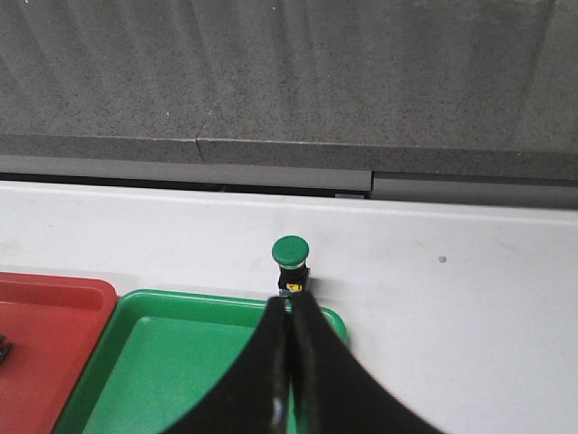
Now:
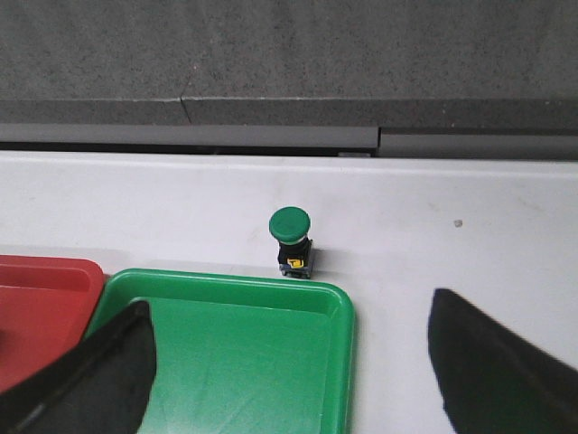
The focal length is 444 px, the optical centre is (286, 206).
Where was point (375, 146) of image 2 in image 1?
[368, 189]
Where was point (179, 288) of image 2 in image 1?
[185, 309]
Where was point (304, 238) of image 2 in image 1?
[303, 264]
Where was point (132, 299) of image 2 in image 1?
[140, 318]
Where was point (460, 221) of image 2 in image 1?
[444, 258]
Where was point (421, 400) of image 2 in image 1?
hidden
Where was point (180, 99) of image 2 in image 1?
[195, 140]
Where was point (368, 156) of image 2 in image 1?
[362, 198]
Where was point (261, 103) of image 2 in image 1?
[267, 146]
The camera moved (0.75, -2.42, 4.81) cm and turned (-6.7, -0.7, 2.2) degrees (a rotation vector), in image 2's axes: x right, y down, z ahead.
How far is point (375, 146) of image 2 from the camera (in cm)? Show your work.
Same point in image 1: (368, 189)
Lens distortion: small
With the camera's turn undone = (368, 189) rotated by (6.7, 0.7, -2.2) degrees = (373, 133)
Disparity in y = 133 - 146 = -13 px
Pixels from centre = 133 - 206 = -73 px
Depth = (focal length * move down - pixels from centre * move ahead) / disparity = (444 * (-2.42) - (-73) * 4.81) / (-13) = (-1074.48 - (-351.13)) / (-13) = -723.35 / (-13) = 55.6 cm
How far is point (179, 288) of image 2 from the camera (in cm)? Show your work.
Same point in image 1: (185, 309)
Lens distortion: small
With the camera's turn undone = (185, 309) rotated by (6.7, 0.7, -2.2) degrees = (196, 259)
Disparity in y = 259 - 288 = -29 px
Pixels from centre = 259 - 206 = 53 px
Depth = (focal length * move down - pixels from centre * move ahead) / disparity = (444 * (-2.42) - 53 * 4.81) / (-29) = (-1074.48 - 254.93) / (-29) = -1329.41 / (-29) = 45.8 cm
